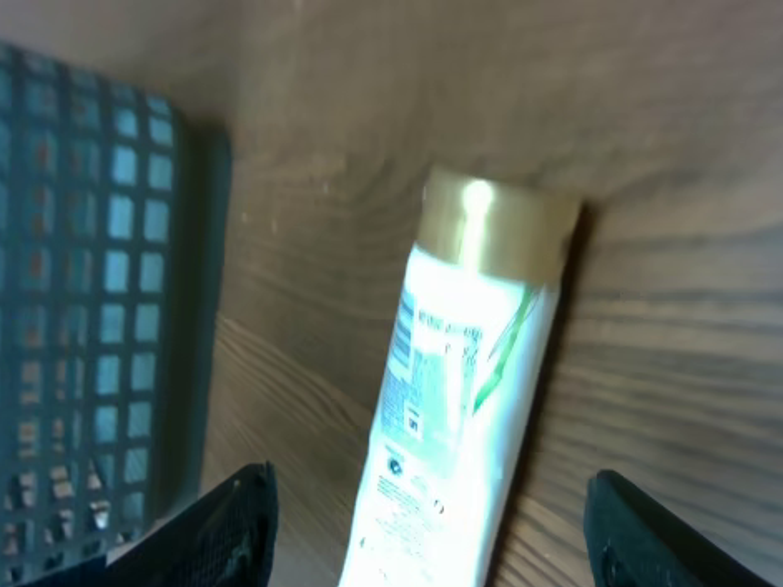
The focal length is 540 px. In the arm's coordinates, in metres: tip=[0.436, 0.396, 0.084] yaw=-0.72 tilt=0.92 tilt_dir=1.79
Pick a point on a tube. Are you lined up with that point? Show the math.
Tube: pixel (479, 296)
Where the gripper would land, going straight down: (663, 430)
Offset right in the image ≈ -0.039 m
Offset up in the image ≈ 0.039 m
Image right, in the arm's axes = (cos(yaw), sin(yaw)) = (cos(-0.72), sin(-0.72)) = (0.752, -0.659)
Image up, in the arm's axes = (-sin(yaw), cos(yaw)) = (0.659, 0.752)
Move = offset right × image right + offset up × image up = -0.039 × (0.752, -0.659) + 0.039 × (0.659, 0.752) = (-0.004, 0.055) m
Target = tip + move = (0.436, 0.396) + (-0.004, 0.055) = (0.432, 0.451) m
Length of the move = √((-0.004)² + 0.055²) = 0.055 m
Lined up (within 0.02 m)? 0.055 ≥ 0.02, so no
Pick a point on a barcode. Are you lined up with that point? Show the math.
Barcode: pixel (406, 315)
Where the gripper would land, going straight down: (663, 430)
Offset right in the image ≈ -0.069 m
Offset up in the image ≈ 0.034 m
Image right, in the arm's axes = (cos(yaw), sin(yaw)) = (cos(-0.72), sin(-0.72)) = (0.752, -0.659)
Image up, in the arm's axes = (-sin(yaw), cos(yaw)) = (0.659, 0.752)
Move = offset right × image right + offset up × image up = -0.069 × (0.752, -0.659) + 0.034 × (0.659, 0.752) = (-0.029, 0.071) m
Target = tip + move = (0.436, 0.396) + (-0.029, 0.071) = (0.407, 0.467) m
Length of the move = √((-0.029)² + 0.071²) = 0.077 m
Lined up (within 0.02 m)? 0.077 ≥ 0.02, so no
